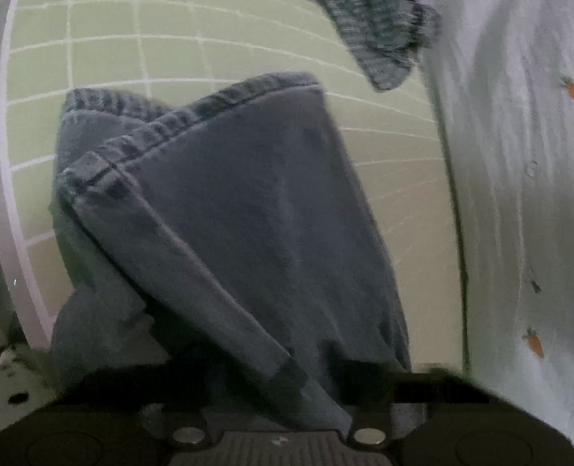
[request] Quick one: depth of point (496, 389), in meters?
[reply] roughly 0.481 m
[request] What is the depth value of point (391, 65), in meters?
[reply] roughly 0.391 m
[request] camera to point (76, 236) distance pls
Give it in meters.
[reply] roughly 0.123 m
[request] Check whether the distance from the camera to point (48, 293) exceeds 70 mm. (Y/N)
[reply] Y
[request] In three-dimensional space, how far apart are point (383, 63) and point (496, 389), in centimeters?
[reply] roughly 65.3 cm
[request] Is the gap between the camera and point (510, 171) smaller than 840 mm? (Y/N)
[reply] Y
